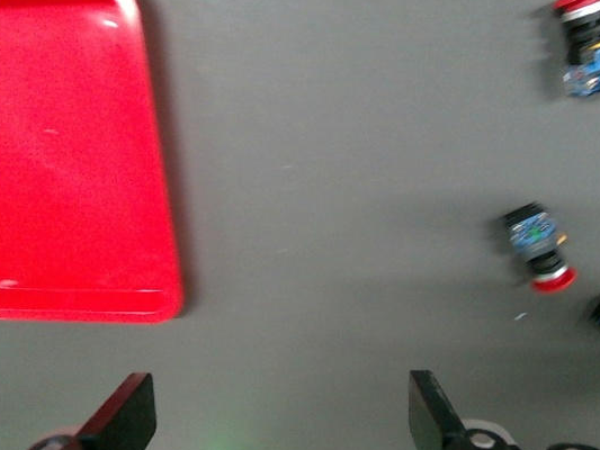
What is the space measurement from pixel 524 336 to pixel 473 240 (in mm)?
123

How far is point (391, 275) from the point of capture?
44.0cm

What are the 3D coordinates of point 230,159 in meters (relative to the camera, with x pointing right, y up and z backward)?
(-0.067, 0.063, -0.424)

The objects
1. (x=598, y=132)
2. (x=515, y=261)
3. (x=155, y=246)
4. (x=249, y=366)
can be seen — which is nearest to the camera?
(x=598, y=132)

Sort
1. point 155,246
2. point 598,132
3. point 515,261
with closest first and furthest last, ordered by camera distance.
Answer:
point 598,132 → point 515,261 → point 155,246

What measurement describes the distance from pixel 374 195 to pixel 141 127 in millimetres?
233

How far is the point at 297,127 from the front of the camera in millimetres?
407

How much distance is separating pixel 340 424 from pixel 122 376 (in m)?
0.269

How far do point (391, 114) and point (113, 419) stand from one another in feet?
1.114

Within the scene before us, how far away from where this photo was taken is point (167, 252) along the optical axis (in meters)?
0.445

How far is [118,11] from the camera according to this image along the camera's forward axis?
39.1 cm

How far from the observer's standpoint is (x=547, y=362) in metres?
0.447

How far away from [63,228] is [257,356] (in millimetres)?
251

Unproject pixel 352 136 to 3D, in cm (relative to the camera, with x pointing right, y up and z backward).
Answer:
(4.9, 8.1, -40.2)

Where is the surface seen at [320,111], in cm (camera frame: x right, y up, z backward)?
(1.9, 10.3, -39.9)

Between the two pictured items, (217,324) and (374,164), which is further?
(217,324)

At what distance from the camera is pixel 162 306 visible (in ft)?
1.516

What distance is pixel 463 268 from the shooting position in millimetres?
427

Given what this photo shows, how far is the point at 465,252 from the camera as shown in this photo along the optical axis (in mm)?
422

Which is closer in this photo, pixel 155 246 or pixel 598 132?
pixel 598 132

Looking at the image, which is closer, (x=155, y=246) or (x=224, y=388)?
(x=155, y=246)

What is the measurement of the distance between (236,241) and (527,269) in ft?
0.952

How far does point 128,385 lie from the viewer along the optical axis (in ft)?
0.455
